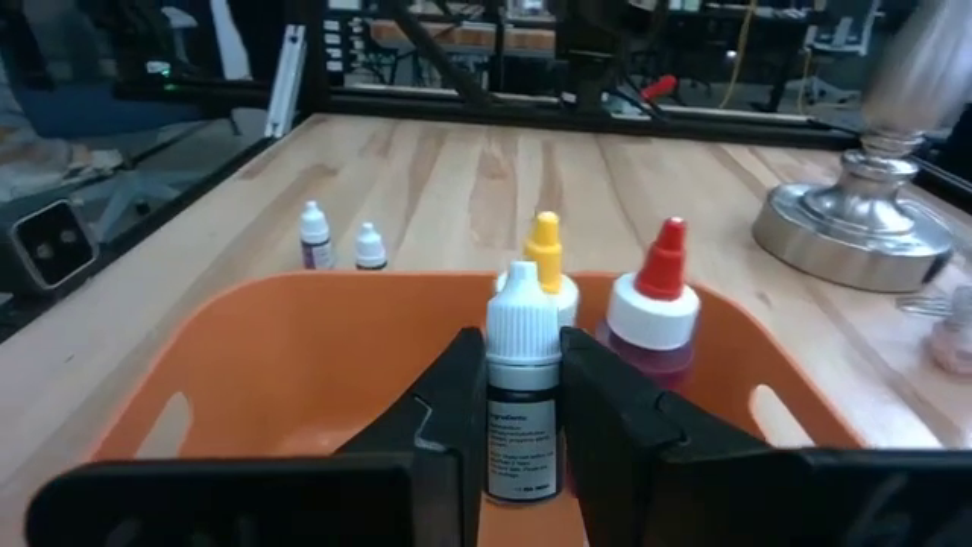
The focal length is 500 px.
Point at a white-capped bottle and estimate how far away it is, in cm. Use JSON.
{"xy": [524, 448], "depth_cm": 9.5}
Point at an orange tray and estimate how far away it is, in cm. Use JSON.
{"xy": [275, 365], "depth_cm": 19.8}
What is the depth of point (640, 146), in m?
0.62
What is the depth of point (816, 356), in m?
0.29
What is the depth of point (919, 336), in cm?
31.2
